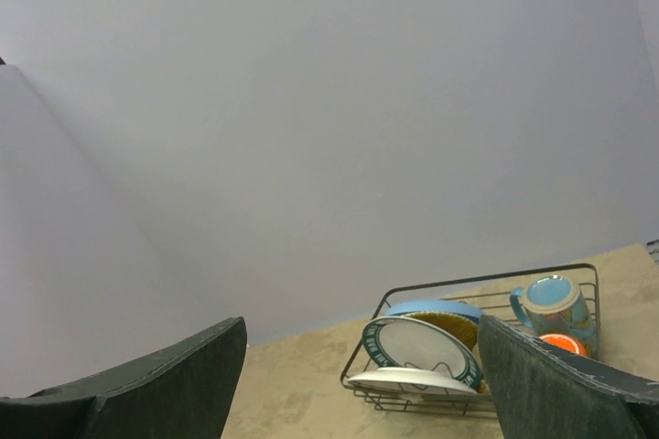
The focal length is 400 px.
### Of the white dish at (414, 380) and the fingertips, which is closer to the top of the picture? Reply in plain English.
The fingertips are nearer the top of the picture than the white dish at (414, 380).

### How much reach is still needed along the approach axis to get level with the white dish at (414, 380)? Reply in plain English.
The remaining forward travel before the fingers are even with the white dish at (414, 380) is 0.174 m.

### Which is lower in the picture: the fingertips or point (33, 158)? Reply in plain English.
The fingertips are lower in the picture.

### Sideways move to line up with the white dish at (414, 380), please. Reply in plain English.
The left/right displacement of the white dish at (414, 380) relative to the tool tip is 0.072 m right.

